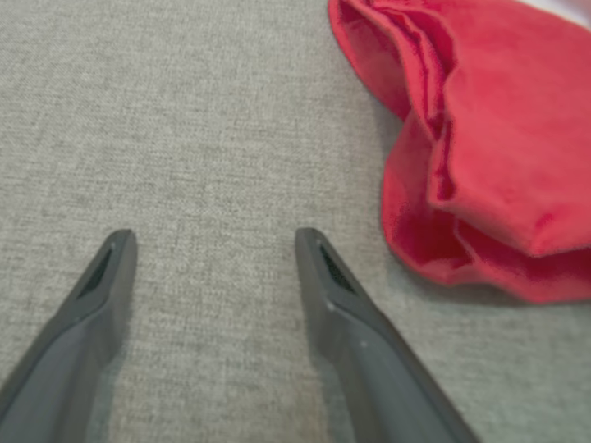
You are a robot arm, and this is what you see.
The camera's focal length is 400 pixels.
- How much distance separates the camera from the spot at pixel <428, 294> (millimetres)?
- approximately 106 mm
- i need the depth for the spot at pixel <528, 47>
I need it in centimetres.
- approximately 14.3 cm
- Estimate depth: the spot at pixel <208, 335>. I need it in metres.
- approximately 0.092 m
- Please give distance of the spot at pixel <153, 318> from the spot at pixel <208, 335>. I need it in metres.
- approximately 0.013 m
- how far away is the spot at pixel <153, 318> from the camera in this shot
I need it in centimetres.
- approximately 9.1 cm
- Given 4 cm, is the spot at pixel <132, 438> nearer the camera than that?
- nope
